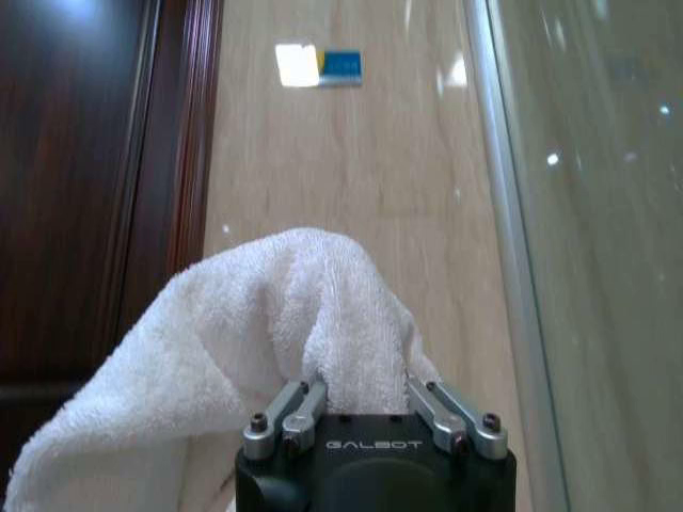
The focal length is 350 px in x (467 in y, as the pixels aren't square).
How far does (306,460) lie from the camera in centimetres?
12.0

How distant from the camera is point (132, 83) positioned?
2.591ft

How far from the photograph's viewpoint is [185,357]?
167 millimetres

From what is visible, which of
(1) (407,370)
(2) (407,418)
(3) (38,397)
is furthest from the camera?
(3) (38,397)

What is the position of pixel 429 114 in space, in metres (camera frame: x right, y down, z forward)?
(0.185, -0.245, 0.771)

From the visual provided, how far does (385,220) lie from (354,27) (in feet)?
1.279

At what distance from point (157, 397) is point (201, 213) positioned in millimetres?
569

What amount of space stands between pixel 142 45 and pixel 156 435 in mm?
898

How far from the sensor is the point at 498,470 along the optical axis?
0.380 feet

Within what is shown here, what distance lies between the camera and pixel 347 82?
2.582 ft

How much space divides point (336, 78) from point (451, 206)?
0.340 m

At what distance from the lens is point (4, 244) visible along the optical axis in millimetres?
656

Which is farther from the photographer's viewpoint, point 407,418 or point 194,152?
point 194,152

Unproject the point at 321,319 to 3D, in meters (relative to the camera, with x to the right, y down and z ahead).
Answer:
(-0.012, 0.021, 0.169)

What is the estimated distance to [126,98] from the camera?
77.8cm

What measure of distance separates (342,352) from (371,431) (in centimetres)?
3.4

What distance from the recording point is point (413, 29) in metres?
0.834

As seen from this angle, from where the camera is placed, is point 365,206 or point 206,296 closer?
point 206,296

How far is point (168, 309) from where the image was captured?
179mm

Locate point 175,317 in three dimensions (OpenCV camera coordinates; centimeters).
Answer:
(-8.8, 2.2, 17.7)

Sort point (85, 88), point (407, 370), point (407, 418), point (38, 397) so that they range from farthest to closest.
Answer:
point (85, 88) > point (38, 397) > point (407, 370) > point (407, 418)

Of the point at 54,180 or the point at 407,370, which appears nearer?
the point at 407,370

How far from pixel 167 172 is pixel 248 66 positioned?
0.846 ft
